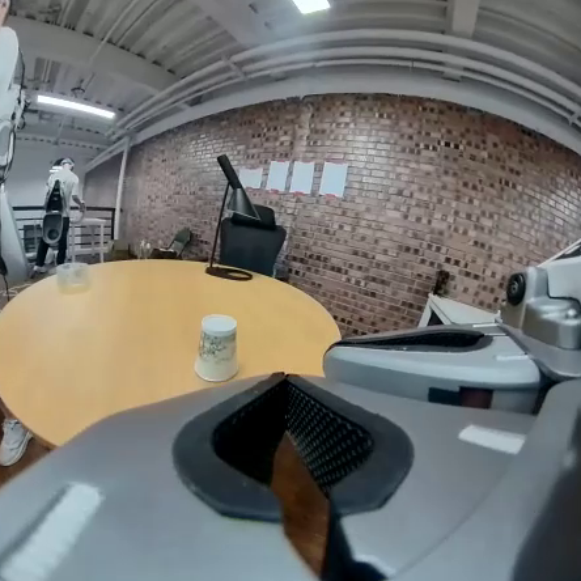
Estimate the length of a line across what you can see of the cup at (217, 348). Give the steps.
Actual span ≈ 5.9 cm
Edge pixels: (199, 348), (237, 348)
Span in pixels = 237 - 199 = 38 px
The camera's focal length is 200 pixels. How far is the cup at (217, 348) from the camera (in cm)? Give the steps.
Depth = focal length * actual span / span in pixels = 200 * 5.9 / 38 = 31.1 cm
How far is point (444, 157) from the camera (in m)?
1.164
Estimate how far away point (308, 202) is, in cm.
172.3
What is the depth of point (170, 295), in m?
0.567
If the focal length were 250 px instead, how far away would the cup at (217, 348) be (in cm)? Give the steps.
Depth = focal length * actual span / span in pixels = 250 * 5.9 / 38 = 38.8 cm
